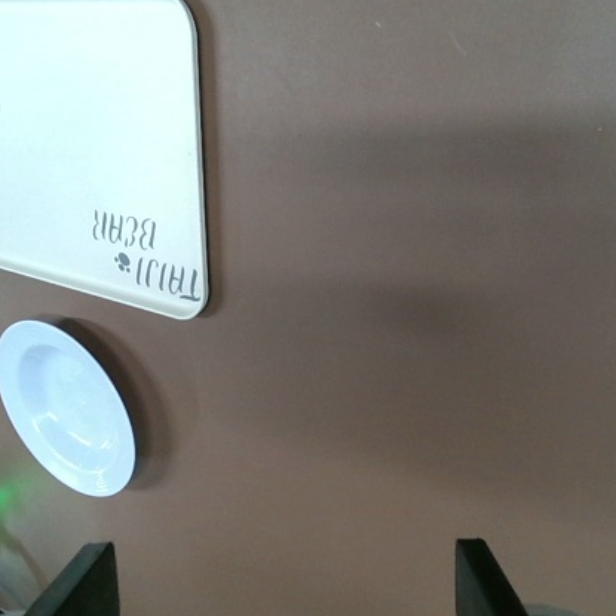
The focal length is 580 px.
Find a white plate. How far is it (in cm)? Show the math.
Pixel: (66, 410)
Opposite edges: (10, 326), (119, 490)
Size in the image = sqrt((119 - 10)^2 + (490 - 326)^2) = 197 px
True size ≈ 21.8 cm
Depth = focal length * true size / size in the image = 580 * 21.8 / 197 = 64.2 cm
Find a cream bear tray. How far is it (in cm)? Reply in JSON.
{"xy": [71, 128], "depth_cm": 51.7}
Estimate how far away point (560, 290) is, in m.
0.365
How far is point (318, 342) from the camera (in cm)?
47.4
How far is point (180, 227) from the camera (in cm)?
49.8
